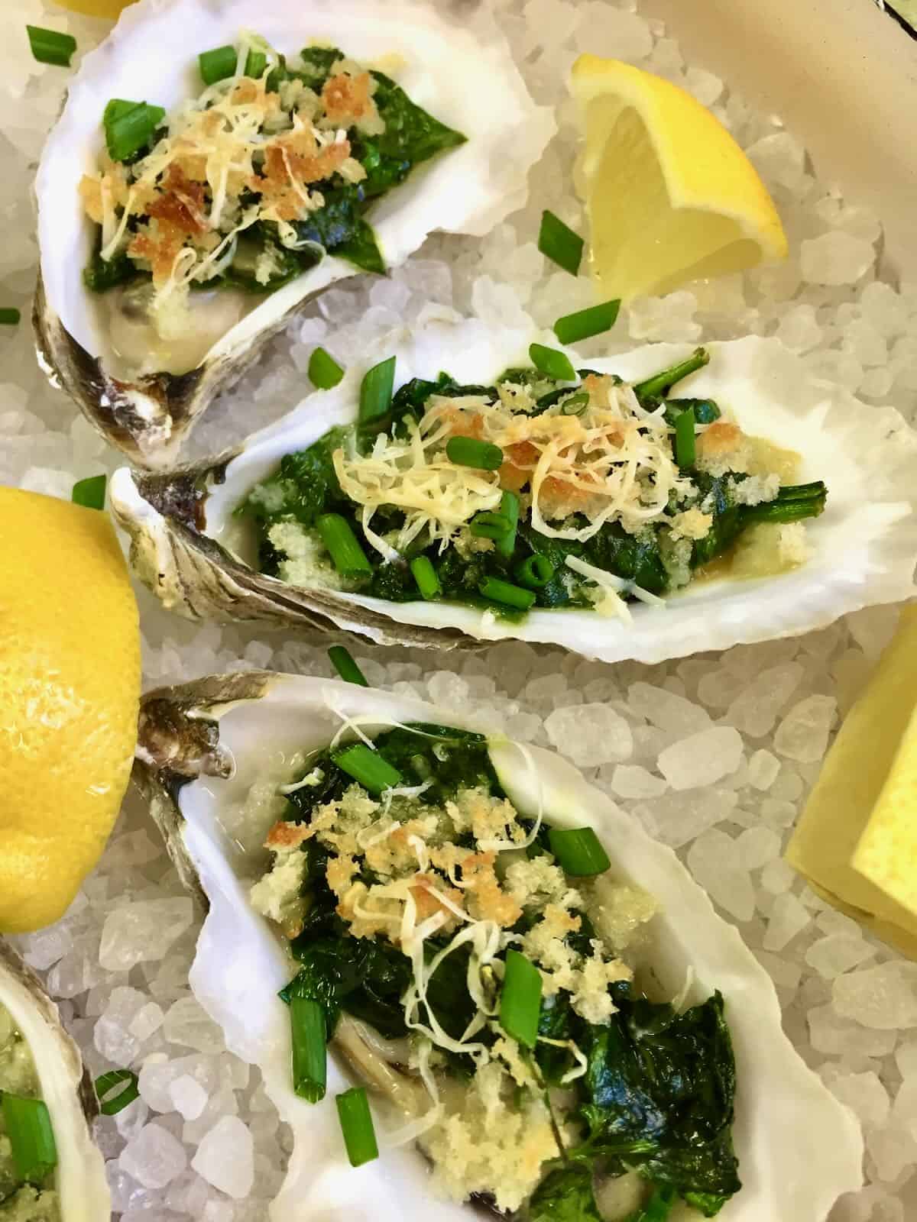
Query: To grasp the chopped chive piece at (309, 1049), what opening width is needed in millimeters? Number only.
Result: 4
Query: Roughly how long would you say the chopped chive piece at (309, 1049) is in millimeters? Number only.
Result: 13
